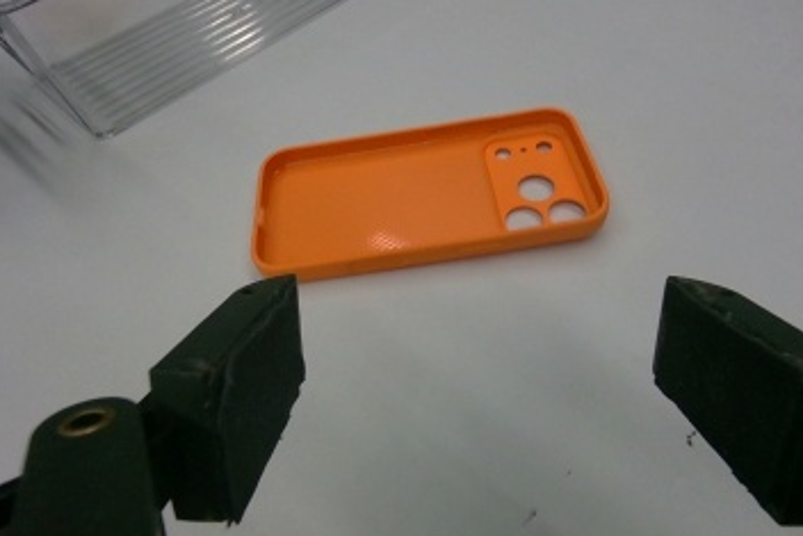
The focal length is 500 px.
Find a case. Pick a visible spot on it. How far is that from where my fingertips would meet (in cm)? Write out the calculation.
Where the fingertips would meet: pixel (473, 301), depth ≈ 11.2 cm
Case: pixel (409, 210), depth ≈ 22.8 cm
Ahead = object depth - fingertip depth = 22.8 - 11.2 = 11.6 cm
Right of the fingertips ≈ -2.0 cm
Down from the fingertips ≈ -3.5 cm
Straight-line distance = √(ahead² + right² + down²) = √(11.6² + (-2.0)² + (-3.5)²) = 12.3 cm
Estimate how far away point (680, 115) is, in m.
0.256
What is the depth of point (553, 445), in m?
0.167
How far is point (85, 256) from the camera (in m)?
0.226
